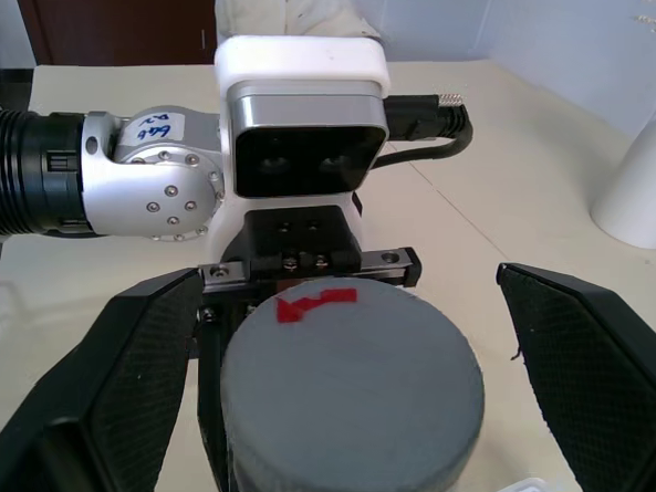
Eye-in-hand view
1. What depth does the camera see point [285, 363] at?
It's roughly 0.072 m from the lens.
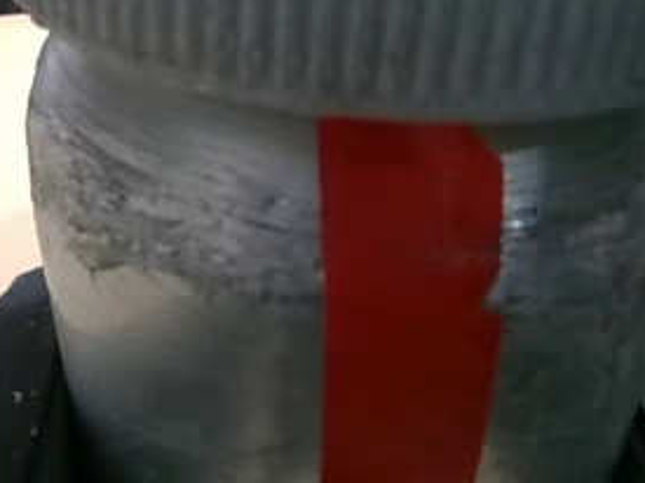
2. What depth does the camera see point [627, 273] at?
It's roughly 0.059 m from the lens.
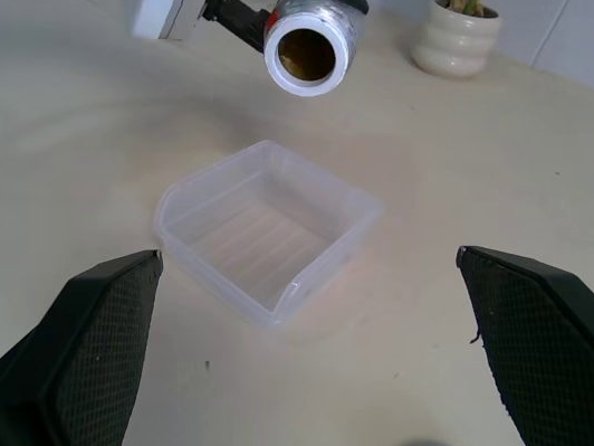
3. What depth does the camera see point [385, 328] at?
It's roughly 0.272 m from the lens.
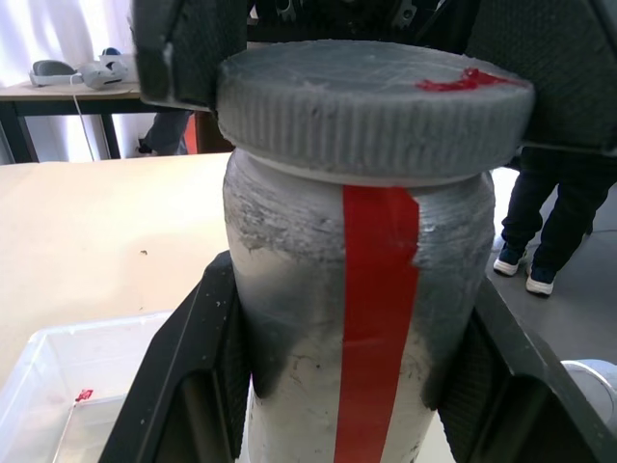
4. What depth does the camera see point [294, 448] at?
It's roughly 0.077 m from the lens.
